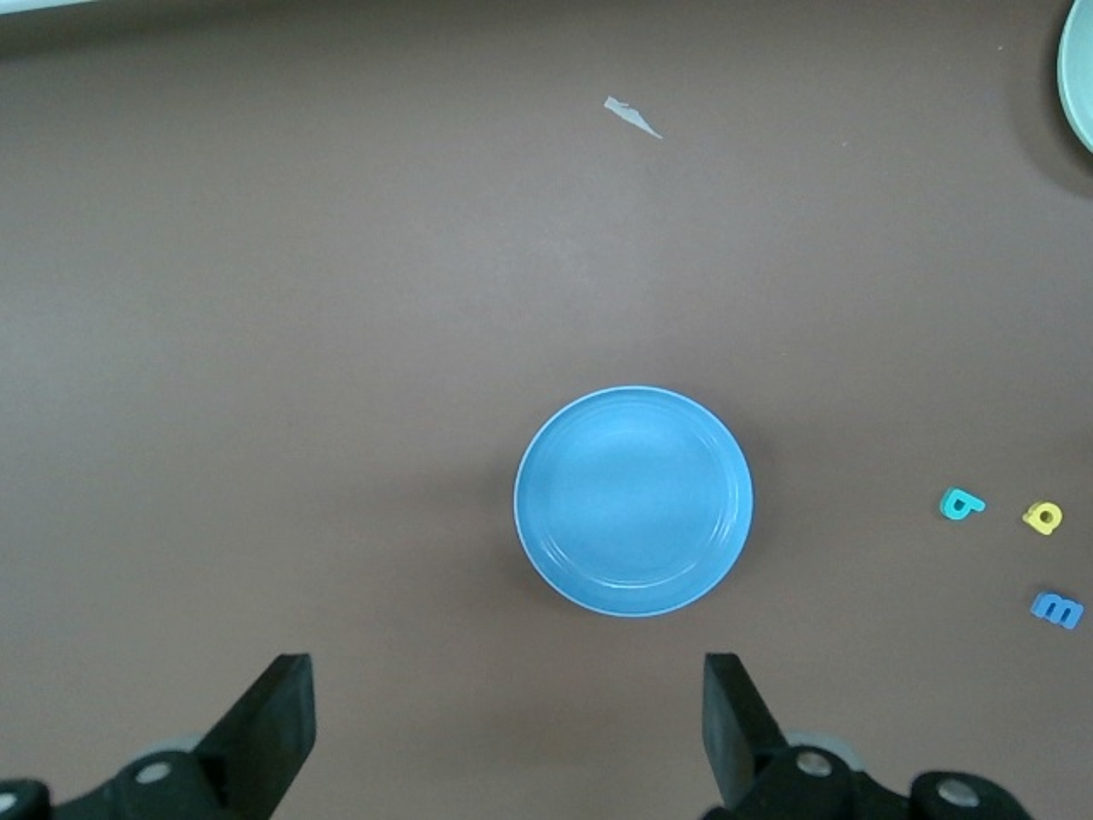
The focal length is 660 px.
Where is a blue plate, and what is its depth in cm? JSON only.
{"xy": [632, 499], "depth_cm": 56.9}
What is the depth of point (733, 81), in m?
0.532
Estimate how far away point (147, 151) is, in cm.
55.5
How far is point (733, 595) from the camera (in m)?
0.581
